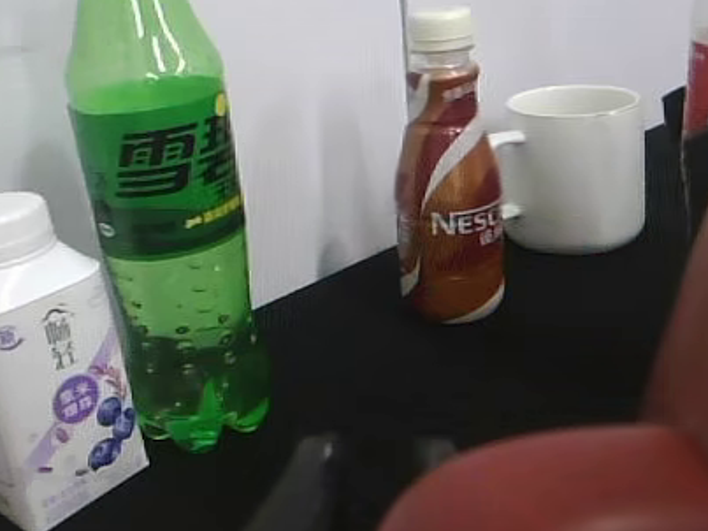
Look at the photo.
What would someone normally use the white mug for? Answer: It is used for drinking beverages such as coffee or tea.
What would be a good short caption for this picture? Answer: Bottled drinks, a carton and a mug
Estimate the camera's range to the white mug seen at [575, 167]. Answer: Approx. 517 mm.
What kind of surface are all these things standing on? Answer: A flat black surface
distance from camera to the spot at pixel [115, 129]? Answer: Approx. 317 mm.
